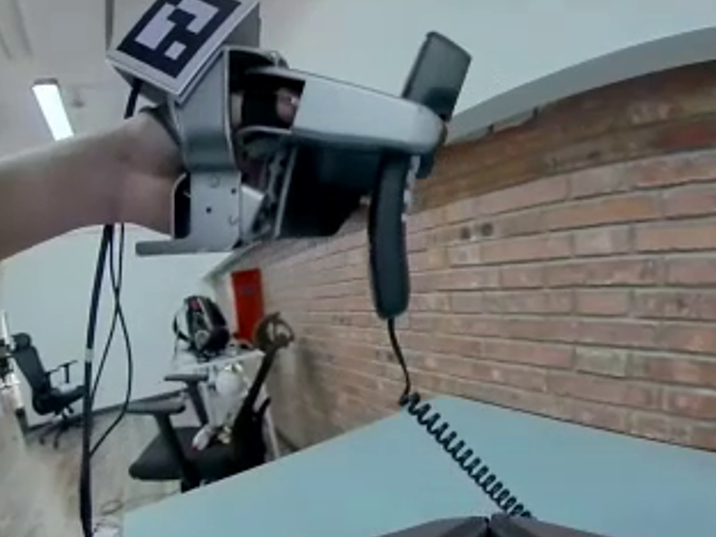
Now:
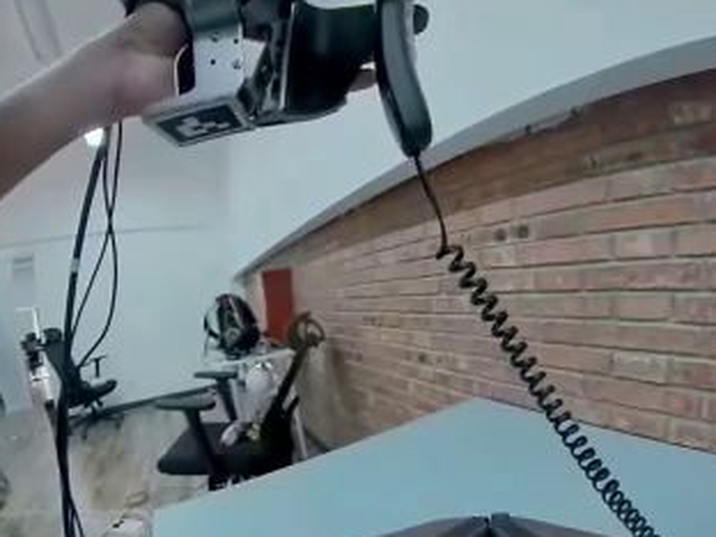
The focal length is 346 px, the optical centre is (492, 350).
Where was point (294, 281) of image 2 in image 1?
[264, 281]
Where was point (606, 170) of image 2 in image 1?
[567, 169]
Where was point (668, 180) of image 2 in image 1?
[627, 177]
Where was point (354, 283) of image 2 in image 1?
[323, 282]
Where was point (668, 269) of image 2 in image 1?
[627, 265]
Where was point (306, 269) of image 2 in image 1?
[275, 269]
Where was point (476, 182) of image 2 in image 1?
[440, 180]
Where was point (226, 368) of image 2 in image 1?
[196, 371]
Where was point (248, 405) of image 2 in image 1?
[219, 408]
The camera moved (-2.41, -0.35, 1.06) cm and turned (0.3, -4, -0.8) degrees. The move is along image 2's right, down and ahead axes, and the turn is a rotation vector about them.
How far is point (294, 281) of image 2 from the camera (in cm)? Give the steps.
Same point in image 1: (264, 281)
Lens distortion: too large to triangulate
Depth by eye ≈ 206.2 cm
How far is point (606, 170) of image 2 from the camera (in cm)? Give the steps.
Same point in image 1: (567, 169)
Lens distortion: too large to triangulate
Depth by eye ≈ 61.3 cm
